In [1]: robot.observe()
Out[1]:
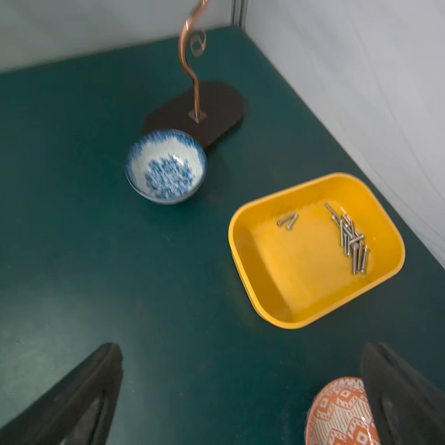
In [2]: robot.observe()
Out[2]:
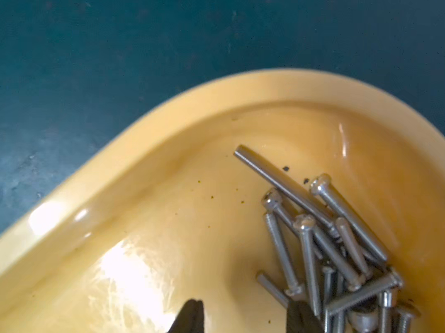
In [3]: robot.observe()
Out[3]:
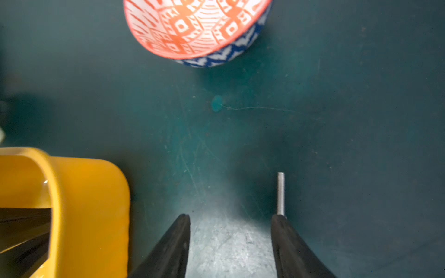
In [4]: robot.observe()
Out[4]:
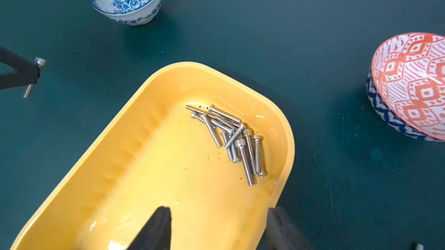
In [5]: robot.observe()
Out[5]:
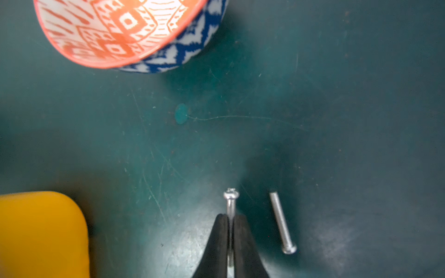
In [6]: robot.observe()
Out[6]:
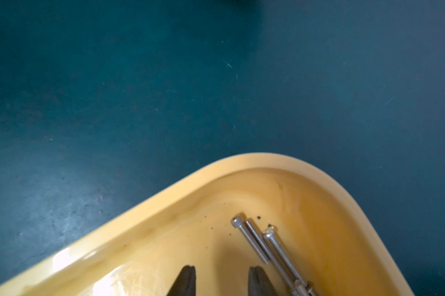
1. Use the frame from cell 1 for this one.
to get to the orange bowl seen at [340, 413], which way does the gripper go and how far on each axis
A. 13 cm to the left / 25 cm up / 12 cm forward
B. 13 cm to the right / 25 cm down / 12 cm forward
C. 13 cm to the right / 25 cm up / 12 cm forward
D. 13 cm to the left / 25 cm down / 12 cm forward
B
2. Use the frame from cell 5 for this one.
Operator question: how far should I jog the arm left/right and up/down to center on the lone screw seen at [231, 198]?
0 cm to the right / 2 cm up
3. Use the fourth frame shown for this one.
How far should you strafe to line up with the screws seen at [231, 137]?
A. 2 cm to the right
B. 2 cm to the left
A
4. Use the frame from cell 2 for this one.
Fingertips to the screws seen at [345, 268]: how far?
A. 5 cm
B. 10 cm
A
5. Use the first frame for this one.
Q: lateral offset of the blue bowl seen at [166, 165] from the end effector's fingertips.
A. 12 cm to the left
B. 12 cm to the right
A
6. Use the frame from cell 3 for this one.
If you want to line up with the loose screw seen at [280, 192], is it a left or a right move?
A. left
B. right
B
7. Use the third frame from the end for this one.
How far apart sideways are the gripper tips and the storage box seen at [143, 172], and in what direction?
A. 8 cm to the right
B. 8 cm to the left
B
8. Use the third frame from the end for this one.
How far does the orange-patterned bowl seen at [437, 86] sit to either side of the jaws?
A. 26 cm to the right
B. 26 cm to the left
A
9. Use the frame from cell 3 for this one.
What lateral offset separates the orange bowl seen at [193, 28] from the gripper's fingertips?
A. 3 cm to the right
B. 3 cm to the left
B
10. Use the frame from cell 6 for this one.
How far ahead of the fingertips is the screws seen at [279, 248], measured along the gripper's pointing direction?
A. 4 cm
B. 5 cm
A
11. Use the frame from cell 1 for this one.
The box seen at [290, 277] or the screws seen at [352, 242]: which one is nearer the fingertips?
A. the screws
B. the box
B
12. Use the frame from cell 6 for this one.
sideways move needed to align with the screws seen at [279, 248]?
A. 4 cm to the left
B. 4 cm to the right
B
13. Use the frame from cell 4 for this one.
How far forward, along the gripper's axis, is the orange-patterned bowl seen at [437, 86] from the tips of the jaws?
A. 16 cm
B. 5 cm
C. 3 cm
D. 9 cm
A
